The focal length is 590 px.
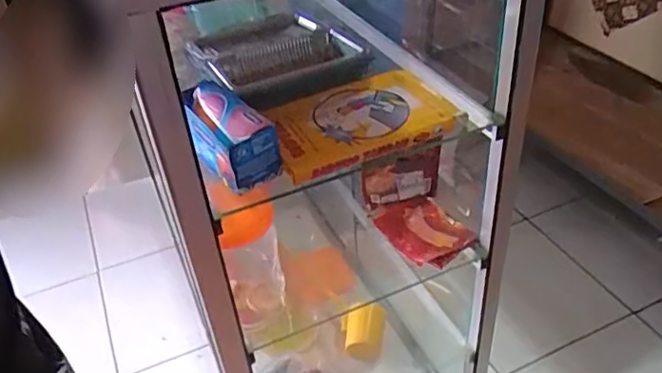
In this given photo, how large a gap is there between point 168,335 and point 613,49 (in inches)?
70.93

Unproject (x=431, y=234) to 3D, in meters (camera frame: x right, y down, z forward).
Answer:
(0.139, 0.066, 0.808)

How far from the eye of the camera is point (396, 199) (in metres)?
0.858

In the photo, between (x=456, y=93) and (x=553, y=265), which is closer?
(x=456, y=93)

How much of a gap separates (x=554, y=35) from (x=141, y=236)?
165.9 centimetres

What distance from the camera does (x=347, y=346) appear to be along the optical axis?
1223 mm

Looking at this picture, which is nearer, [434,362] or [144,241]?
[434,362]

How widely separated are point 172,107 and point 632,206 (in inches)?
56.15

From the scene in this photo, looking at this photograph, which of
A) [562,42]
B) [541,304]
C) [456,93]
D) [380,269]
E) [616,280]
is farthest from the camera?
[562,42]

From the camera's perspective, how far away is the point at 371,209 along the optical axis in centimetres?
87.3

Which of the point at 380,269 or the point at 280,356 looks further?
the point at 380,269

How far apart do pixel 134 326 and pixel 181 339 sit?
0.170 meters

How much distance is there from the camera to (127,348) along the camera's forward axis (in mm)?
1525

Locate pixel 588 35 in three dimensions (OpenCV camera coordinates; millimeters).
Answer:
(961, -563, 2186)

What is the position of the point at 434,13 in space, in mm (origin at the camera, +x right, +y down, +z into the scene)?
(248, -414, 1405)

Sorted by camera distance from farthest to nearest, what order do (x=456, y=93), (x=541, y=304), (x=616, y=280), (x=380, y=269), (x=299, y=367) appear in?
1. (x=616, y=280)
2. (x=541, y=304)
3. (x=380, y=269)
4. (x=299, y=367)
5. (x=456, y=93)

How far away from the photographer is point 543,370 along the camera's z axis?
1.470 meters

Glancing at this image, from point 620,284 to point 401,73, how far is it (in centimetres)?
132.8

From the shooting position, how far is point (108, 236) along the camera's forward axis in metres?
1.843

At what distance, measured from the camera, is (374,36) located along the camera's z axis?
87.5cm

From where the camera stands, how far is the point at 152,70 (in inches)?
18.18

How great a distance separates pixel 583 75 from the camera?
1.956 metres

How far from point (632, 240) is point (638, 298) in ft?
0.625
